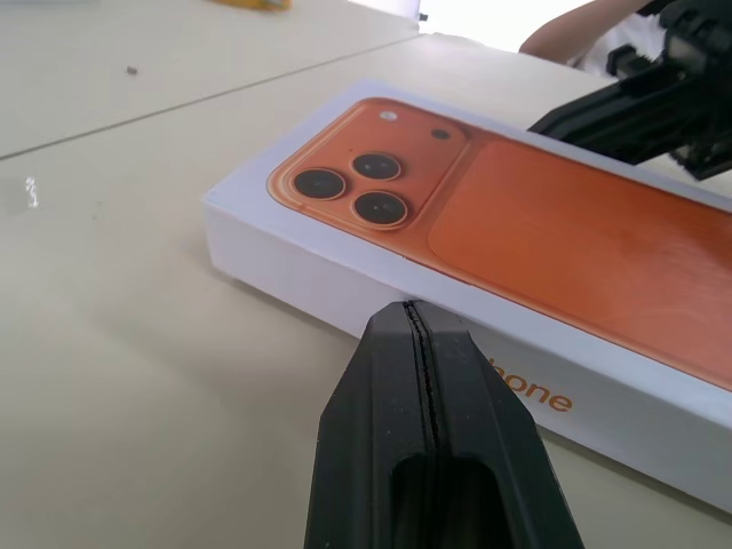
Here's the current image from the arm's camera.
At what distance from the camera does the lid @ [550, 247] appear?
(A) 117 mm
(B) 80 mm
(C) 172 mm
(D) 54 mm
A
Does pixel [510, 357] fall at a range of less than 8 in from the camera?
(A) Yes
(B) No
A
